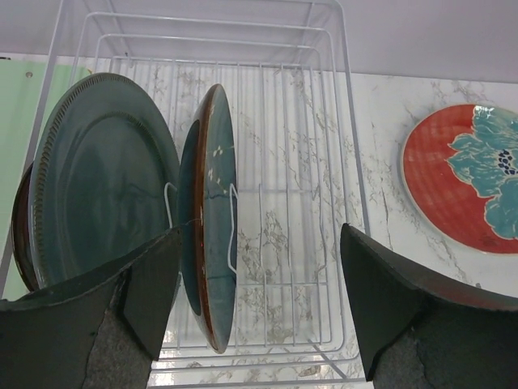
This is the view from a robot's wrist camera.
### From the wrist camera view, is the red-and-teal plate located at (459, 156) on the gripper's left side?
Nope

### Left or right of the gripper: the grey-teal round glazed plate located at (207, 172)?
left

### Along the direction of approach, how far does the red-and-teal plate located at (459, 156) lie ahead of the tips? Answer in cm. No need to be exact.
24

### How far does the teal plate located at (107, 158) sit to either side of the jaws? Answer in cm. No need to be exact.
left by 12

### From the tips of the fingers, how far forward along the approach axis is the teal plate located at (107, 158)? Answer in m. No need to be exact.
0.09

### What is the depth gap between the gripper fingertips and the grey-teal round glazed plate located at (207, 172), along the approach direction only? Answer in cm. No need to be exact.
5

